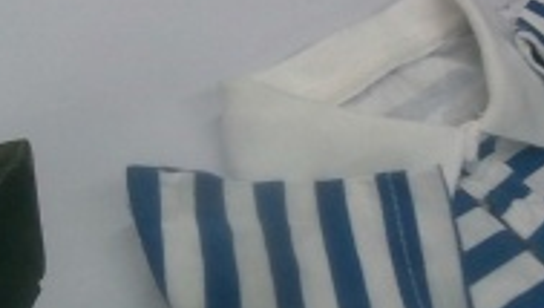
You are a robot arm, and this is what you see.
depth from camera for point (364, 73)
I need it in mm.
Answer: 234 mm.
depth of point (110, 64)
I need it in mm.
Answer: 221 mm.
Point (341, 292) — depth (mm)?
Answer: 173 mm.
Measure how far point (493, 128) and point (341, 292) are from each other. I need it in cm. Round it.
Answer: 8 cm.
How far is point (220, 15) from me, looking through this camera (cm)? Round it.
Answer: 25 cm.
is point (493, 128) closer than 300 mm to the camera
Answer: Yes.
